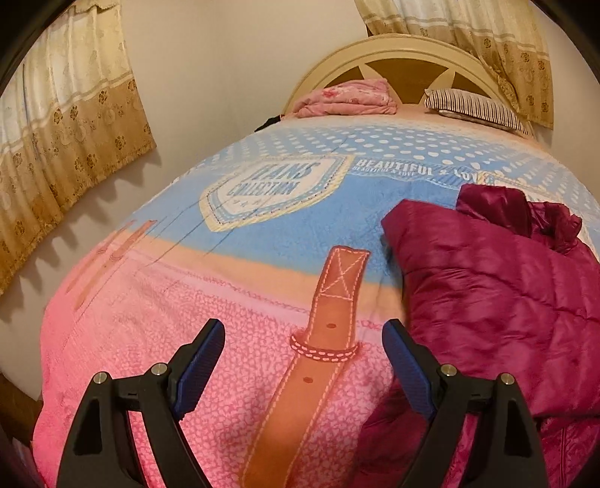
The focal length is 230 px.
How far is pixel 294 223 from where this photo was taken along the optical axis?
33.1 centimetres

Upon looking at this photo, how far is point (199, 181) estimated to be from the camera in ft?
1.911

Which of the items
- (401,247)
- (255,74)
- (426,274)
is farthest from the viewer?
(255,74)

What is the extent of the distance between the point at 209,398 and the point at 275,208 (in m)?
0.295

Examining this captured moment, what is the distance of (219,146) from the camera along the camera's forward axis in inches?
66.42

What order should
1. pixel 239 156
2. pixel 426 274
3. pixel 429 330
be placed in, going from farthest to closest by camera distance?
pixel 239 156 → pixel 426 274 → pixel 429 330

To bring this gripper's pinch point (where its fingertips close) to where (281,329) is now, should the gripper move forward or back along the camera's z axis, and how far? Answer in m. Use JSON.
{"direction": "forward", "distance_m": 0.079}

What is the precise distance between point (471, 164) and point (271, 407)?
0.601 metres

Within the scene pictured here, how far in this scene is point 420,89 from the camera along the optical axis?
1.054 m

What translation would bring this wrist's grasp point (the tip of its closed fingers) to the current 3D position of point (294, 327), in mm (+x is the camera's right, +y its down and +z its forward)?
(-7, 29, 79)

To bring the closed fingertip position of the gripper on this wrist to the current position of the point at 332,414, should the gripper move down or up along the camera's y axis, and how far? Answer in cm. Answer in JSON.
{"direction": "down", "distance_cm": 8.2}

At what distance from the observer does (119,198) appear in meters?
1.054

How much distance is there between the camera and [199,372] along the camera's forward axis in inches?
2.94

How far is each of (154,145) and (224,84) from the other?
0.894 metres

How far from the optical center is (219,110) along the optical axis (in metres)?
1.553

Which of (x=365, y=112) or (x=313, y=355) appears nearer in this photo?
(x=313, y=355)

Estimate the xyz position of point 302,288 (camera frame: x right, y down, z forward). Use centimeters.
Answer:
(0.0, 3.2, 24.2)

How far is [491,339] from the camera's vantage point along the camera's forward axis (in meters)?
0.108

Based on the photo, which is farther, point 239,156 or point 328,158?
point 239,156

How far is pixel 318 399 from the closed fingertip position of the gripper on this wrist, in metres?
0.080

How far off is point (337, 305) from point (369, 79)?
161.0 cm

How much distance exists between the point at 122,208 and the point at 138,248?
1.112m

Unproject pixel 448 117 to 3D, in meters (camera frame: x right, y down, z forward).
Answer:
(0.786, -0.754, 0.879)

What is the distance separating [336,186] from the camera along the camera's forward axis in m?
0.387

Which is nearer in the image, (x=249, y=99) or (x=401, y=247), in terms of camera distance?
(x=401, y=247)

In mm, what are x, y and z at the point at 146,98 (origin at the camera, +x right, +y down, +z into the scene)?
(-1011, -1039, 962)

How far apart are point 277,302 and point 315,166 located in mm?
357
